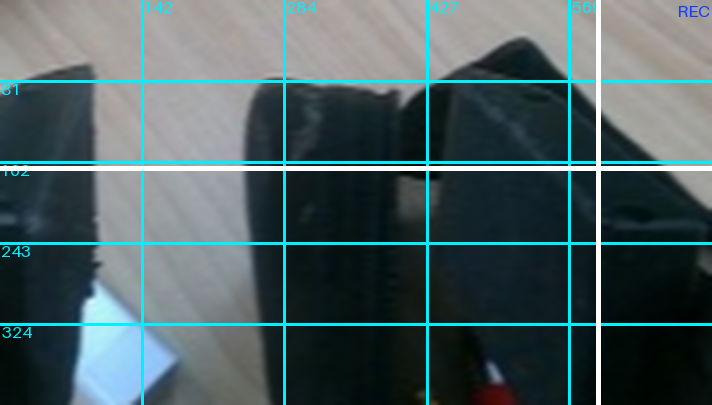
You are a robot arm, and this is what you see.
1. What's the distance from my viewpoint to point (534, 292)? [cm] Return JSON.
{"answer_cm": 8.8}
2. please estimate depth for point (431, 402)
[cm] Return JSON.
{"answer_cm": 20.3}
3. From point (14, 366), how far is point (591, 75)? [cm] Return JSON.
{"answer_cm": 23.1}
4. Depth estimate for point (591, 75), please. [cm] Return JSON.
{"answer_cm": 27.5}
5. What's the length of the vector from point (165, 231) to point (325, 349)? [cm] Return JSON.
{"answer_cm": 8.5}
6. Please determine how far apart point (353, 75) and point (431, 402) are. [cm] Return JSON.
{"answer_cm": 9.8}
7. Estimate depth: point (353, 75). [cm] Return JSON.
{"answer_cm": 25.9}
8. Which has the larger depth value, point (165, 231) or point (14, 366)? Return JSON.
{"answer": "point (165, 231)"}
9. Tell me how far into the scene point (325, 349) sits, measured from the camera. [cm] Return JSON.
{"answer_cm": 14.8}
